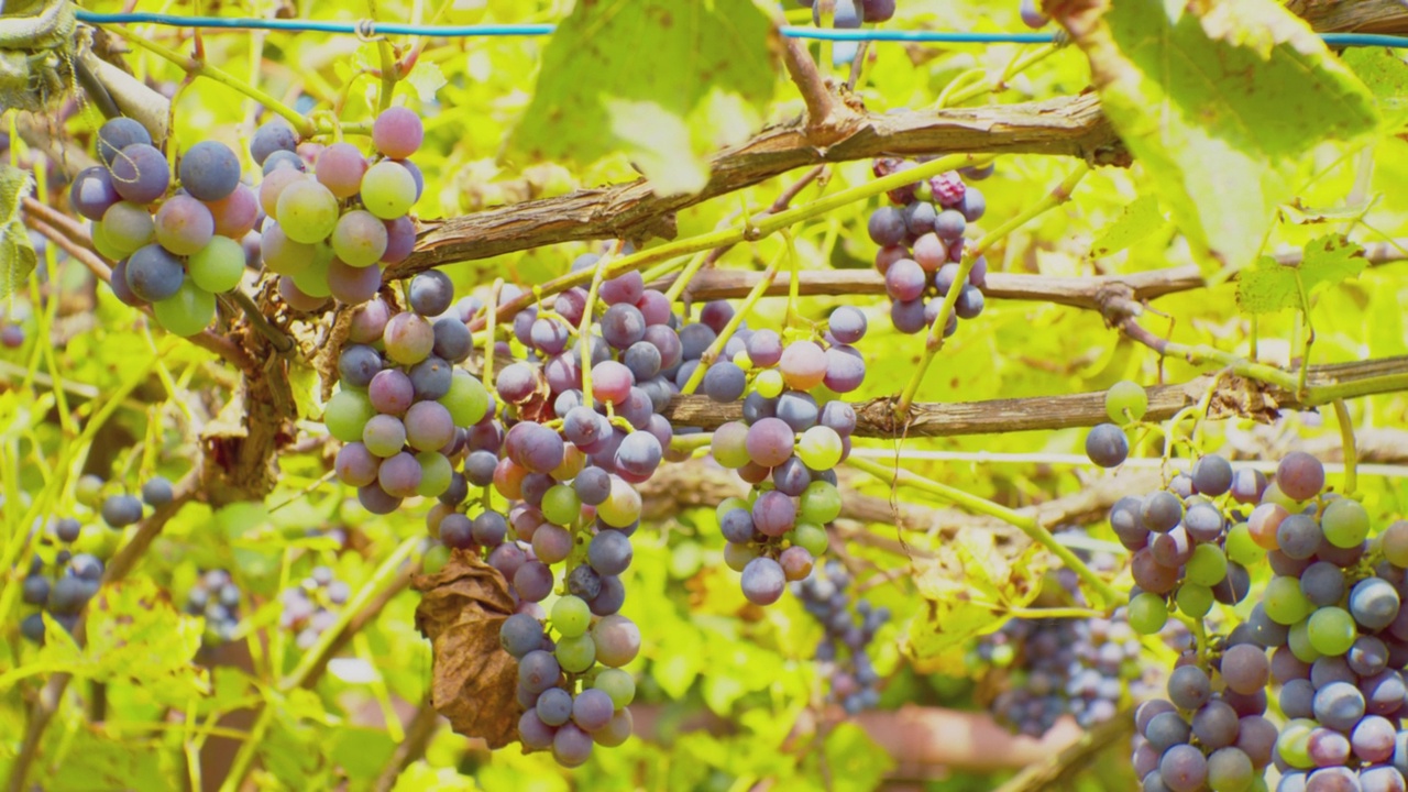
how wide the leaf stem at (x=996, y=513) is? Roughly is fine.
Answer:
4 millimetres
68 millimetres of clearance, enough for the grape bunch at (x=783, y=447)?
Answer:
yes
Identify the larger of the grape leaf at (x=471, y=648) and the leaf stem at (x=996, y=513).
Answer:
the leaf stem
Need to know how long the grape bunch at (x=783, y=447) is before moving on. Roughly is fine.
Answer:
106 millimetres
